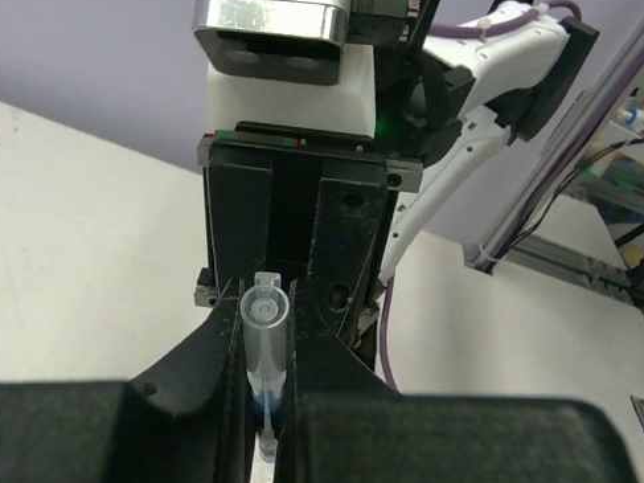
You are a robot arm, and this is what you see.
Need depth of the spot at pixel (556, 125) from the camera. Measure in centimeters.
70.7
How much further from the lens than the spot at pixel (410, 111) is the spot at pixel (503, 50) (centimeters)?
8.9
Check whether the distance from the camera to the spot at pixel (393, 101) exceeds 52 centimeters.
No.
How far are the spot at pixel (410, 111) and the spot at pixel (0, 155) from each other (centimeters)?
60.7
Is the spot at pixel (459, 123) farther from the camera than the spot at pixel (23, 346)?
No.
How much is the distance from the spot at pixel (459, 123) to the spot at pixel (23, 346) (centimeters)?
44.8
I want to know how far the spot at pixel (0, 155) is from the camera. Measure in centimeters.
66.0
